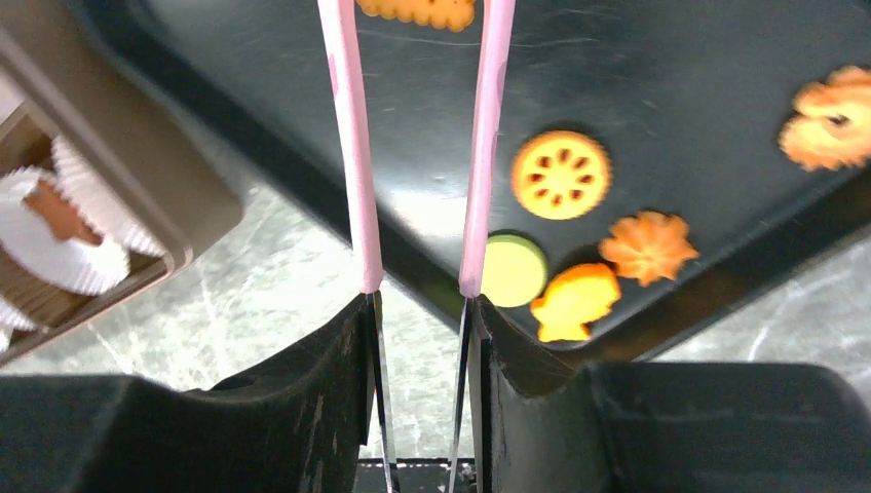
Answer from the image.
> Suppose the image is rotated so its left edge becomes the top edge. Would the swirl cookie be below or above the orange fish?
Below
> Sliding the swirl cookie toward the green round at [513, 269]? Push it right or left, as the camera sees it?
Left
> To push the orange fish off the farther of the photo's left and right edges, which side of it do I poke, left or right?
Right
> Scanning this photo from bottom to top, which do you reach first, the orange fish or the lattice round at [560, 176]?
The orange fish
